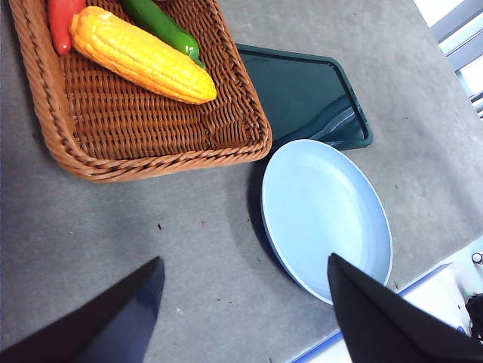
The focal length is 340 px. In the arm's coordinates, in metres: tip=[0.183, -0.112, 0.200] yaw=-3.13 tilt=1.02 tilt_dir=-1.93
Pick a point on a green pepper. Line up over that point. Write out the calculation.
Green pepper: at (146, 14)
Where the gripper would land: (127, 335)
Error right in the image ≈ -0.045 m, after correcting for the viewing angle (in raw pixels, the point is right of the landing spot)
Error up in the image ≈ 0.294 m
Image right, in the arm's axes = (cos(yaw), sin(yaw)) = (cos(-3.13), sin(-3.13)) = (-1.000, -0.012)
Image up, in the arm's axes = (-sin(yaw), cos(yaw)) = (0.012, -1.000)
Move = error right × image right + error up × image up = -0.045 × (-1.000, -0.012) + 0.294 × (0.012, -1.000) = (0.049, -0.293) m
New position = tip + move = (0.183, -0.112) + (0.049, -0.293) = (0.232, -0.405) m
Distance to move = √(0.049² + (-0.293)²) = 0.297 m
Already lined up (within 0.02 m)? 0.297 ≥ 0.02, so no
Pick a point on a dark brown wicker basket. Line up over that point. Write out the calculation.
Dark brown wicker basket: at (109, 130)
Where the gripper would land: (127, 335)
Error right in the image ≈ -0.049 m
Error up in the image ≈ 0.161 m
Image right, in the arm's axes = (cos(yaw), sin(yaw)) = (cos(-3.13), sin(-3.13)) = (-1.000, -0.012)
Image up, in the arm's axes = (-sin(yaw), cos(yaw)) = (0.012, -1.000)
Move = error right × image right + error up × image up = -0.049 × (-1.000, -0.012) + 0.161 × (0.012, -1.000) = (0.051, -0.160) m
New position = tip + move = (0.183, -0.112) + (0.051, -0.160) = (0.234, -0.272) m
Distance to move = √(0.051² + (-0.160)²) = 0.168 m
Already lined up (within 0.02 m)? 0.168 ≥ 0.02, so no
